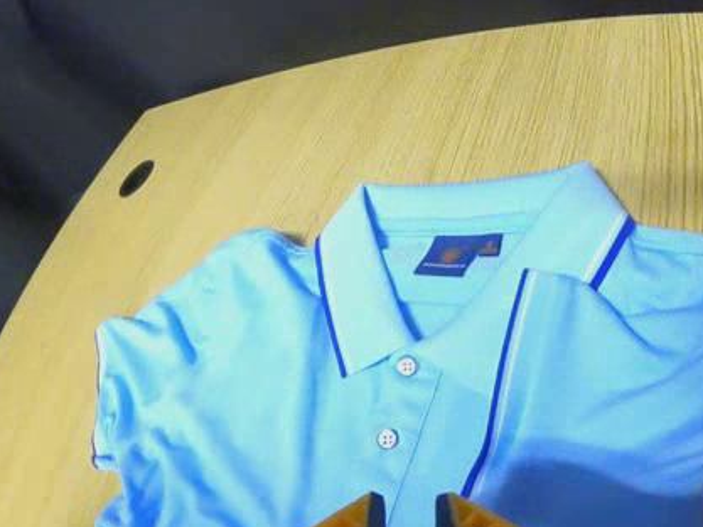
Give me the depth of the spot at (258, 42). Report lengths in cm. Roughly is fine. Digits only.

45

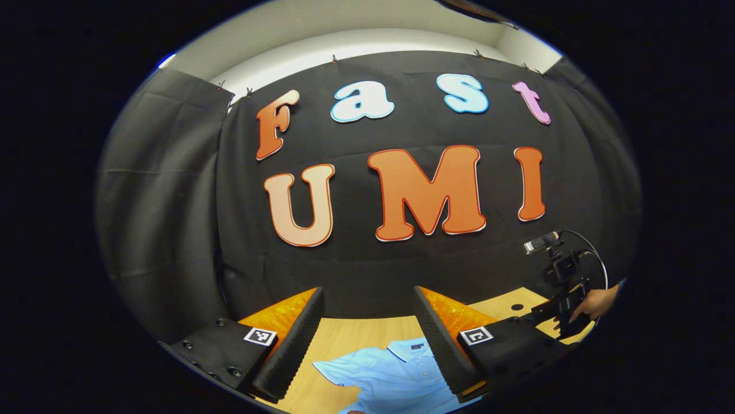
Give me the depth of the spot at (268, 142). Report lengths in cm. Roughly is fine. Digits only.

69

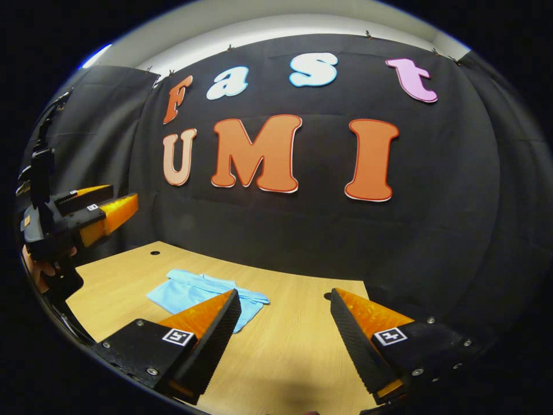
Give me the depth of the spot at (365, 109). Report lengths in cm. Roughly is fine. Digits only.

46

